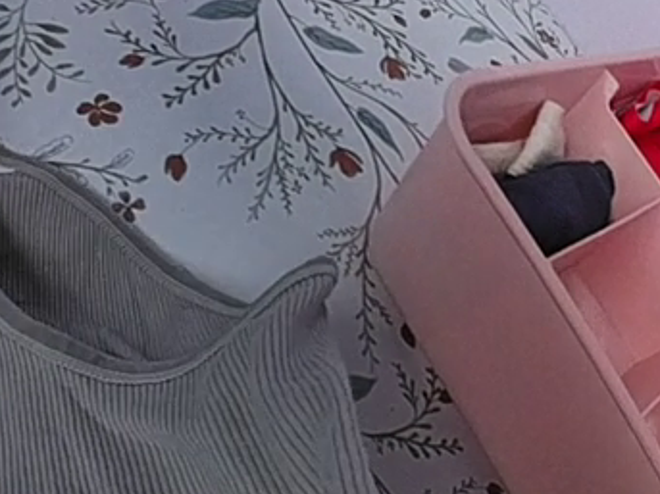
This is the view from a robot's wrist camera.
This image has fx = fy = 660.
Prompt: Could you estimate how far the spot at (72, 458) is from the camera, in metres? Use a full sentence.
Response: The spot at (72, 458) appears at a camera distance of 0.146 metres.

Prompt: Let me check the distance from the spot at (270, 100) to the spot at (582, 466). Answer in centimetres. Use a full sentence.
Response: The segment joining the spot at (270, 100) and the spot at (582, 466) has a length of 19.3 centimetres.

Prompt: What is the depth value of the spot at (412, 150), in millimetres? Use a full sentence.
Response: Along the camera's viewing axis, the spot at (412, 150) is 301 millimetres out.

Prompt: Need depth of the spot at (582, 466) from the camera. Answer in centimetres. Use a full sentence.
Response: The spot at (582, 466) appears at a camera distance of 18.7 centimetres.

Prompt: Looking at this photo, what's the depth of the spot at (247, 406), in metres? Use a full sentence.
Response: The estimated depth of the spot at (247, 406) from the camera is 0.169 metres.

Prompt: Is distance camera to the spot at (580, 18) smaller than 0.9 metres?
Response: Yes

